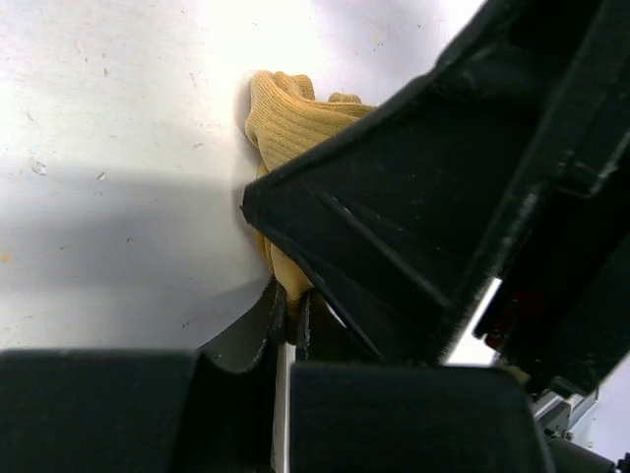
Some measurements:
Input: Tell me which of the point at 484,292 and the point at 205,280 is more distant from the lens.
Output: the point at 205,280
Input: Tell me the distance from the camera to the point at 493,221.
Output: 6 cm
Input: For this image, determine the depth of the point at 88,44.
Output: 10 cm
